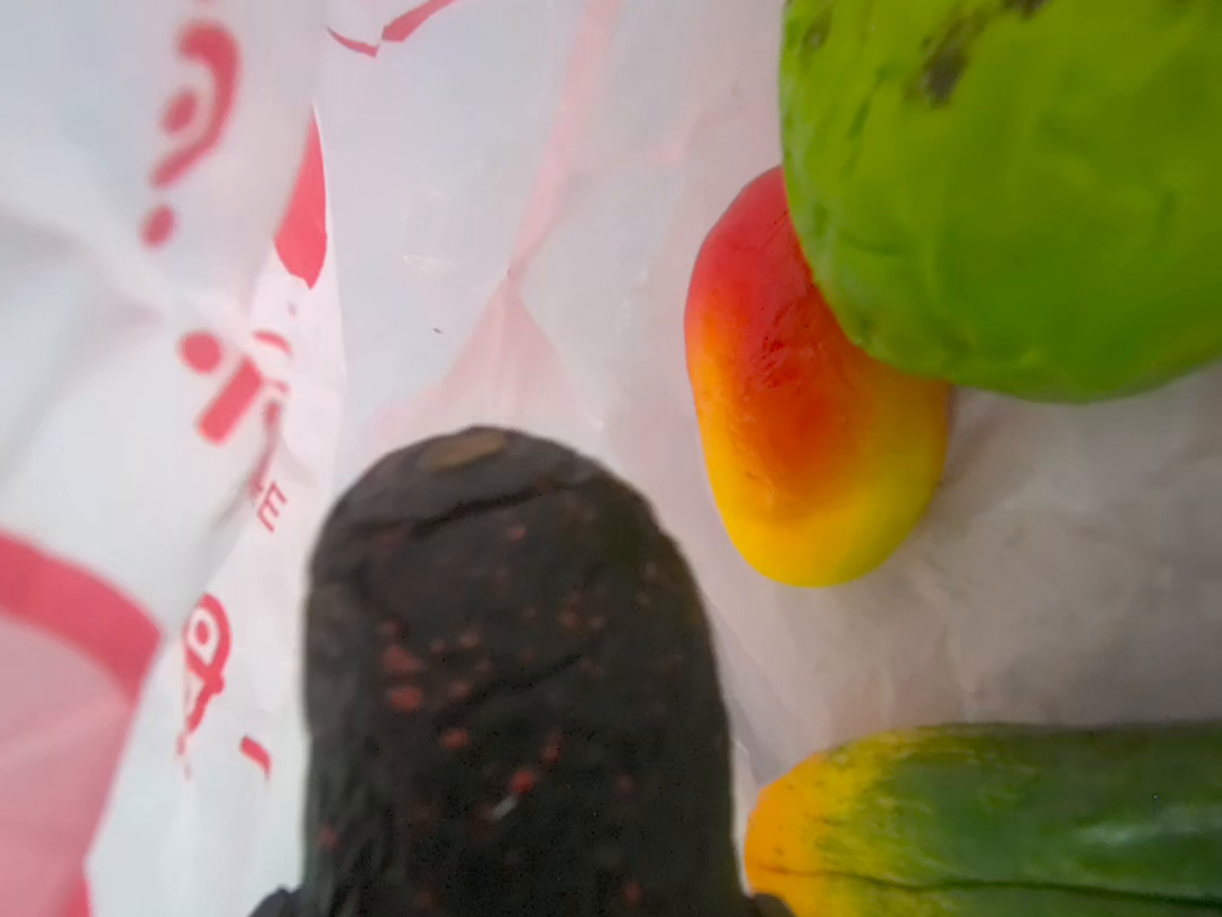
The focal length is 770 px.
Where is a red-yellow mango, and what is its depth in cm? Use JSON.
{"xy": [796, 408], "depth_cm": 13.9}
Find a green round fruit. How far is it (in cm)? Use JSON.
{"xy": [1127, 96], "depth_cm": 6.6}
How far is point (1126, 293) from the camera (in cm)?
7.4
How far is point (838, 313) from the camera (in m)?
0.098
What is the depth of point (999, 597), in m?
0.151
